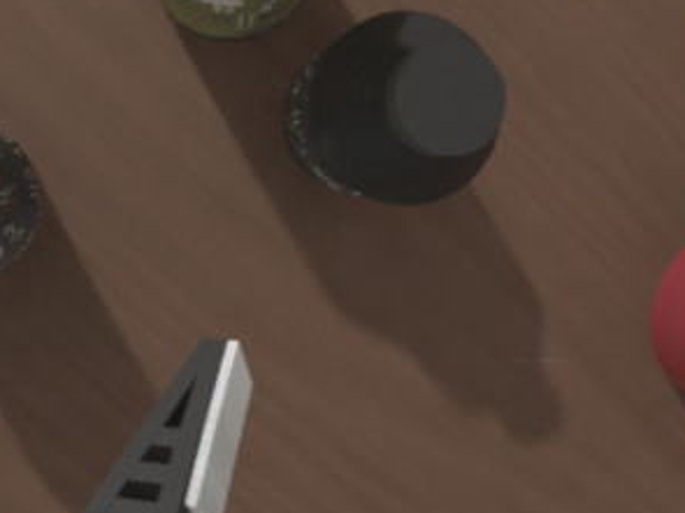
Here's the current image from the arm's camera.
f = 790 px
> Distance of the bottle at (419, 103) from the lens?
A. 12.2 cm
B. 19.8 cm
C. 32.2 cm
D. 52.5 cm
B. 19.8 cm
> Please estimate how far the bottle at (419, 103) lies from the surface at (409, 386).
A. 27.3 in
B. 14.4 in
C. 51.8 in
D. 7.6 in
D. 7.6 in
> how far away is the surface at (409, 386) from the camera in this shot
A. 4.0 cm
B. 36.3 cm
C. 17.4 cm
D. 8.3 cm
B. 36.3 cm
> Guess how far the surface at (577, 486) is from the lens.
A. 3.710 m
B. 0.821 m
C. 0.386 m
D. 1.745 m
C. 0.386 m
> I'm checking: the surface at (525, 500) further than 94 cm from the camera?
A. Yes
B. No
B. No
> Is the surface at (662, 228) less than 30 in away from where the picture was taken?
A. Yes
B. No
A. Yes
